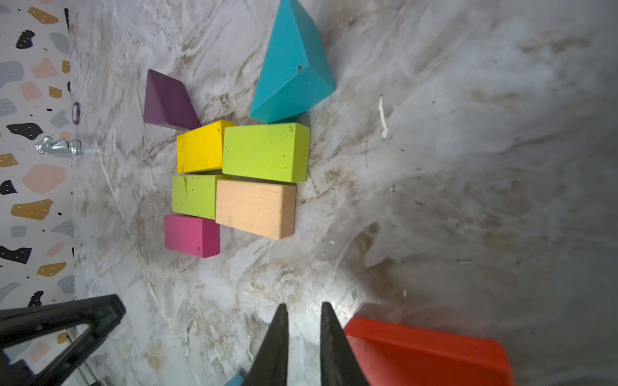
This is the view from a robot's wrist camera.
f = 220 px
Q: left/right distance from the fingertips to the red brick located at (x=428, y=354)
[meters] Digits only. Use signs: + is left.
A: -0.046
